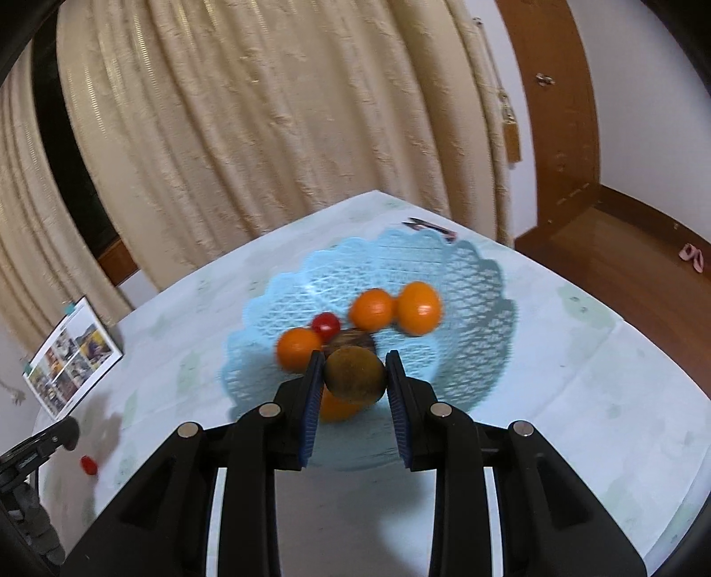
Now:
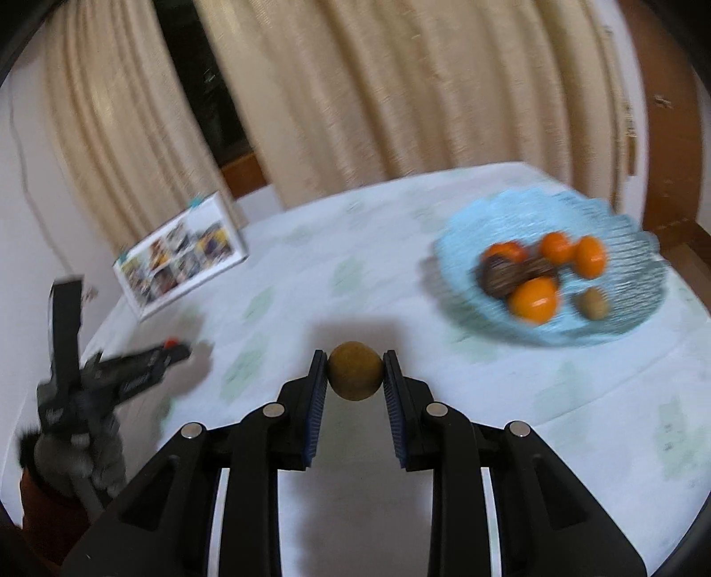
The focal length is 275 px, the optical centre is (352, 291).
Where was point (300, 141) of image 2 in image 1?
[160, 217]
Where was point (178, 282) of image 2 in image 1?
[77, 387]
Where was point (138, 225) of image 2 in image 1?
[42, 324]
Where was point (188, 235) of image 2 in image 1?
[71, 342]
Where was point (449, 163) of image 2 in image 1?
[307, 207]
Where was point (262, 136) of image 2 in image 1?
[125, 220]
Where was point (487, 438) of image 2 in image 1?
on the gripper
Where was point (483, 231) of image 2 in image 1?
[292, 308]
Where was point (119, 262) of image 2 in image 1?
[26, 373]
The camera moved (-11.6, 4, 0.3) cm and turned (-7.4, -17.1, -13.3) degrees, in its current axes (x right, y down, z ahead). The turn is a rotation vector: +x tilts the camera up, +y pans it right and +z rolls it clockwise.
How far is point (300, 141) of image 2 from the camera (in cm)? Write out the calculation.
In image 1: (160, 217)
Lens distortion: too large to triangulate
Depth ≈ 66.4 cm
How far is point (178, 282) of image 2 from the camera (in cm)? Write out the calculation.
In image 1: (77, 387)
Lens distortion: too large to triangulate
Depth ≈ 46.9 cm
